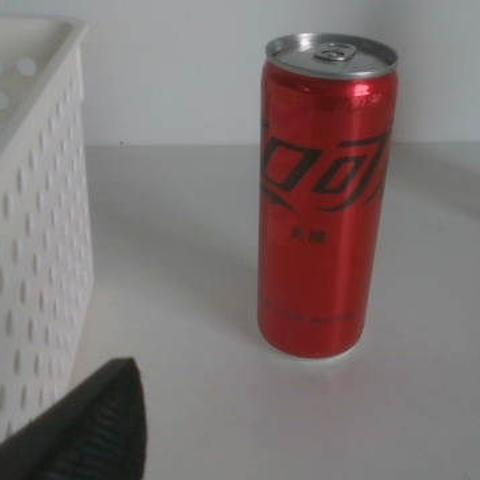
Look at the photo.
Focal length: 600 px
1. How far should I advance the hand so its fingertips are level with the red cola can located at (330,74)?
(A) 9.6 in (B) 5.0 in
(B)
